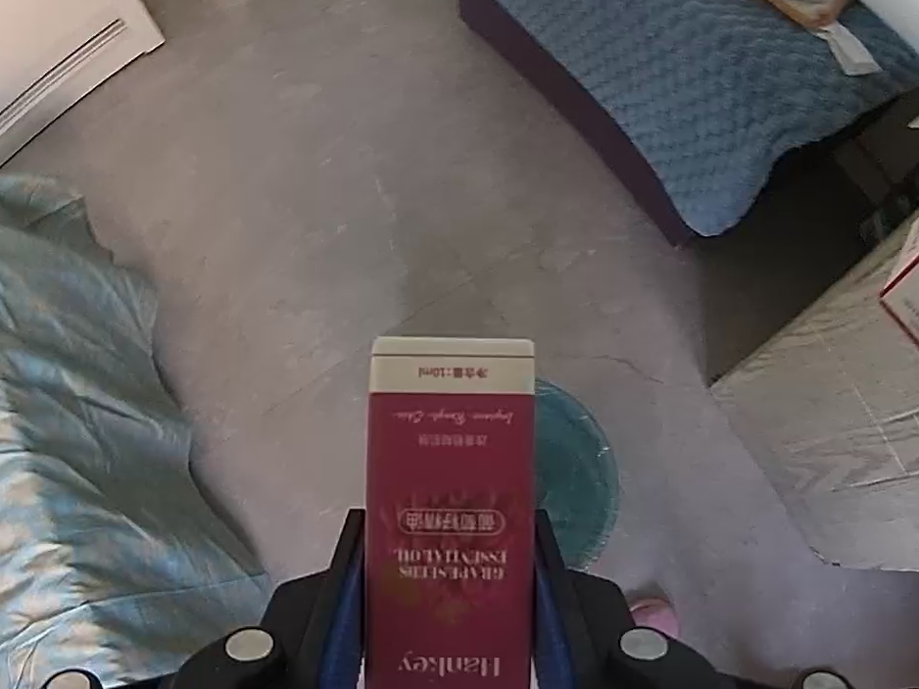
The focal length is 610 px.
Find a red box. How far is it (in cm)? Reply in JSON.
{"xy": [447, 542], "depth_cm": 9.5}
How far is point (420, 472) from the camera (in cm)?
9.6
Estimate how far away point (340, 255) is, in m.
0.962
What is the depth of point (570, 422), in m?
0.651
